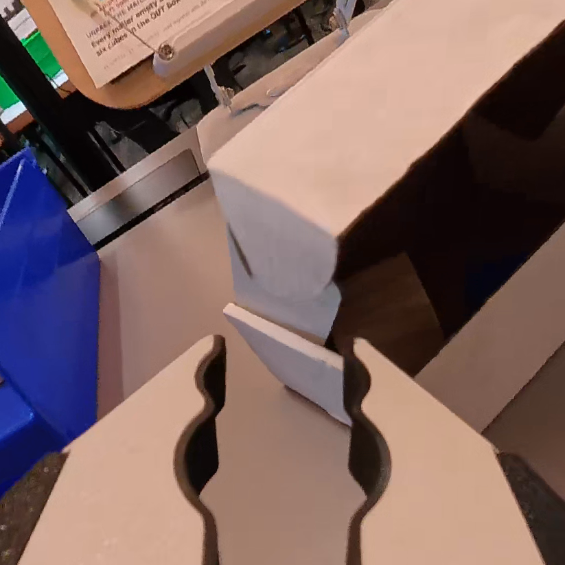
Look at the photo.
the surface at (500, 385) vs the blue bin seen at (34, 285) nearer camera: The surface at (500, 385)
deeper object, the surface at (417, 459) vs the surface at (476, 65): The surface at (476, 65)
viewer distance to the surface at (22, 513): 3.0 in
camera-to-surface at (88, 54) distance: 18.4 in
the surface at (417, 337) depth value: 8.5 in
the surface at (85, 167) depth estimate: 35.9 in
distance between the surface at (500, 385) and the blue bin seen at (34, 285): 10.8 in
